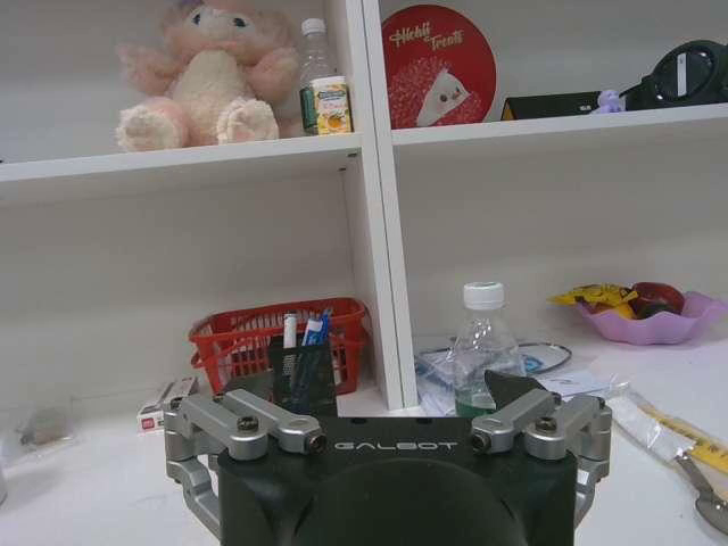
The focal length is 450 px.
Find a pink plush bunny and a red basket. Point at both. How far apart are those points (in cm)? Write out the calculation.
Pink plush bunny: at (229, 67), depth ~ 61.2 cm
Red basket: at (231, 340), depth ~ 59.6 cm
Offset in the image plane ~ 37.6 cm
Depth offset = 61.2 - 59.6 = 1.6 cm
Total distance = sqrt(offset in the image plane**2 + depth offset**2) = sqrt(37.6**2 + 1.6**2) = 37.6 cm
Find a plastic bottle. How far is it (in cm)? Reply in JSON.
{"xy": [486, 346], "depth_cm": 35.8}
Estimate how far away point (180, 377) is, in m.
0.760
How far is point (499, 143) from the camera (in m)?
0.615
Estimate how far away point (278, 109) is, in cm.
65.8
